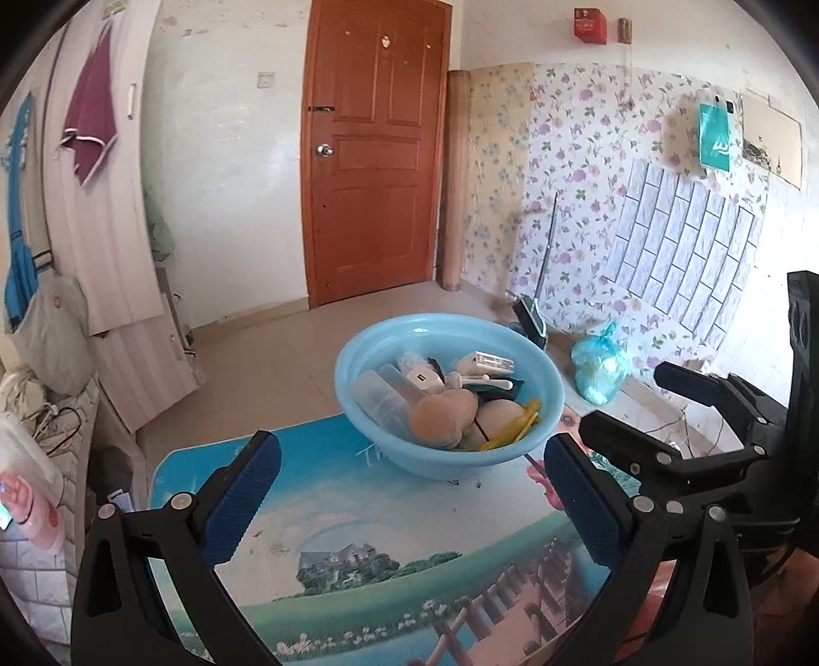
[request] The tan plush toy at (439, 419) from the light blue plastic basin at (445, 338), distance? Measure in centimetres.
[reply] 20.6 centimetres
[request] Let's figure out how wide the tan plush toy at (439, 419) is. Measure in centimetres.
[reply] 4.7 centimetres
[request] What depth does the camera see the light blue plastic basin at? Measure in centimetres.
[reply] 44.2 centimetres
